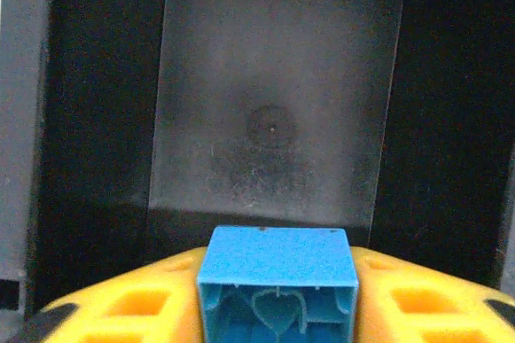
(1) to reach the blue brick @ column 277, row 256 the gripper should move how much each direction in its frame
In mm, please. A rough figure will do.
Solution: 0 left, then 16 up, then 12 back
